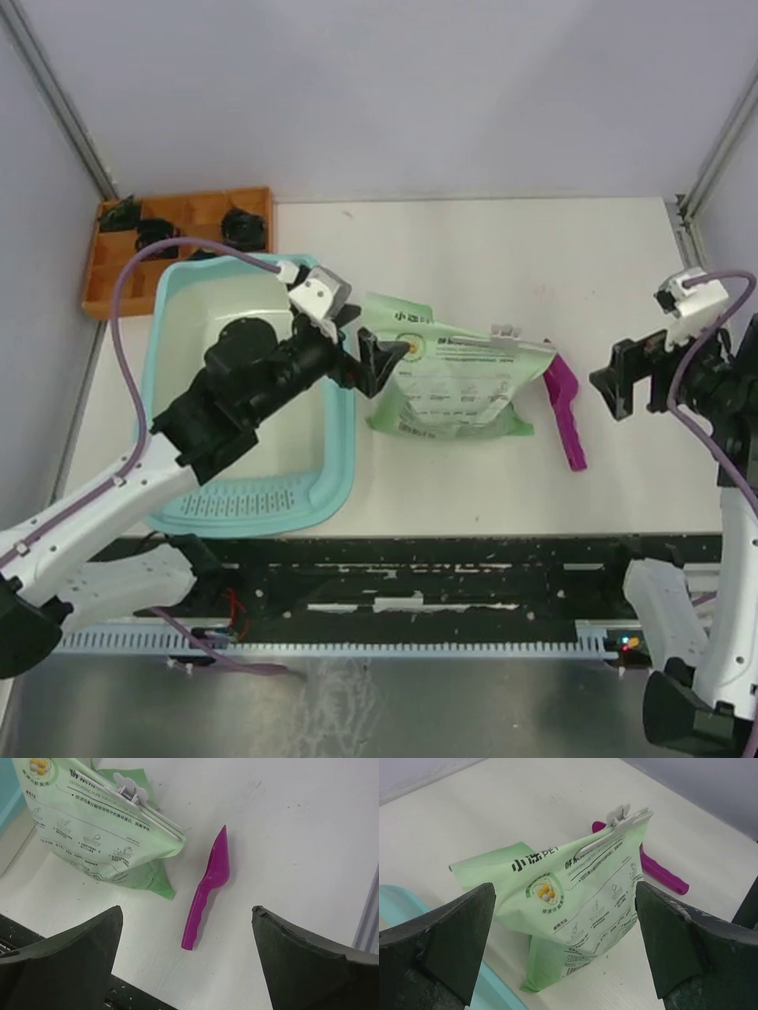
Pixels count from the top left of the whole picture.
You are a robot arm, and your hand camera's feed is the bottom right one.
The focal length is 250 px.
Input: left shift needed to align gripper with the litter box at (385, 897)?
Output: yes
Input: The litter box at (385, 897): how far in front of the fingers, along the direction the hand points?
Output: 3 in
